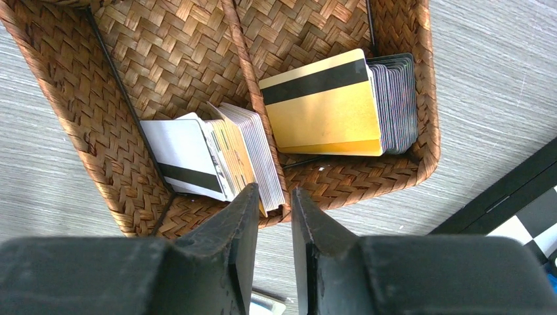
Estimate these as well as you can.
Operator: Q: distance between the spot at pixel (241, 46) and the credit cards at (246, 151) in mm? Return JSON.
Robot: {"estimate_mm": 53}
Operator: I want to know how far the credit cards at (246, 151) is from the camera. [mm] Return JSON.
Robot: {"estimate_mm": 152}
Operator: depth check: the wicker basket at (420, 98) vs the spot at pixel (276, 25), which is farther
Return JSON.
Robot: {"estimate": "spot at pixel (276, 25)"}
